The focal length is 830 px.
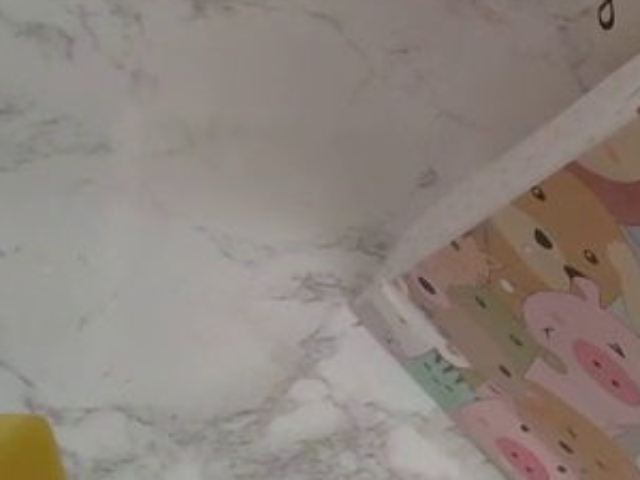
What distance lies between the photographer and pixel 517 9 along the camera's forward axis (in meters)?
0.463

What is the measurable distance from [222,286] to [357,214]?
2.90 inches

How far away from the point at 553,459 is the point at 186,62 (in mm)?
246

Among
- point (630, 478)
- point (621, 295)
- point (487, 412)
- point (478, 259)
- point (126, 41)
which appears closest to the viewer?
point (621, 295)

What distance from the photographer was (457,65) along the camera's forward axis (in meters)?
0.444

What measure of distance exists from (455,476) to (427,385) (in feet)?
0.151

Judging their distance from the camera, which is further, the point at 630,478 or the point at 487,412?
the point at 487,412

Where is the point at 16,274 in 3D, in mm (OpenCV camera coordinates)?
(-124, 14, 365)

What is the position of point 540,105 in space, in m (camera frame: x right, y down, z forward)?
(0.123, -0.075, 0.450)

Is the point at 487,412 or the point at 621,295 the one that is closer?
the point at 621,295

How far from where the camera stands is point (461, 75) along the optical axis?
0.442m

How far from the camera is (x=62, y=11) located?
39.8cm

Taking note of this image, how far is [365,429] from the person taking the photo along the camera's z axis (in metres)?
0.382

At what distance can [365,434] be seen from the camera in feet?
1.252

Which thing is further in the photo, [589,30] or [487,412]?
[589,30]

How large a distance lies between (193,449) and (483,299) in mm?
153

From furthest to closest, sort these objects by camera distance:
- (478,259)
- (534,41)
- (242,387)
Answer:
(534,41) → (242,387) → (478,259)

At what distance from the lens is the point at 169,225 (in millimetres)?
385

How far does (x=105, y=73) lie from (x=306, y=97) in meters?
0.094

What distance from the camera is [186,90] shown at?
0.403 m

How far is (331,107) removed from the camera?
1.374ft

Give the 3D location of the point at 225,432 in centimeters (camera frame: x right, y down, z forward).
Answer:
(-3.9, 8.2, 36.8)

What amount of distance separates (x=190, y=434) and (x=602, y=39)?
30.6cm
